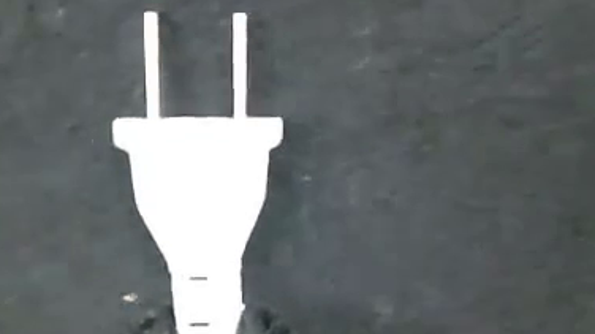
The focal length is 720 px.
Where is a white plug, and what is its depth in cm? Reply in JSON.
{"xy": [198, 168], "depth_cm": 10.5}
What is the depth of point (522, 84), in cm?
11.3
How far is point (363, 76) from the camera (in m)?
0.11
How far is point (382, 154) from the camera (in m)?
0.12
